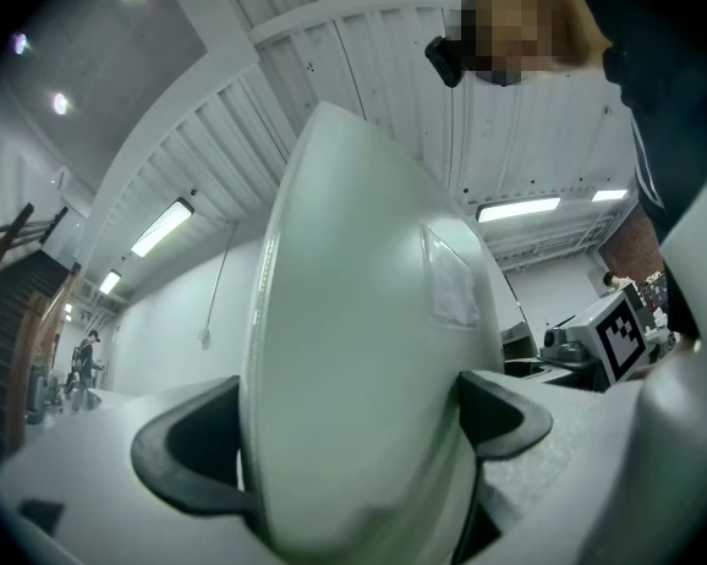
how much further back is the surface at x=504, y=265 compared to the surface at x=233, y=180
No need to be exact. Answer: About 177 centimeters.
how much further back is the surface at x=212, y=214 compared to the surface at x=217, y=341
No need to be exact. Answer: About 54 centimeters.
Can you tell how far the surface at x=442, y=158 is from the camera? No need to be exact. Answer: 153 centimeters or so.
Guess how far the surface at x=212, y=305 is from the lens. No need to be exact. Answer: The depth is 133 centimeters.
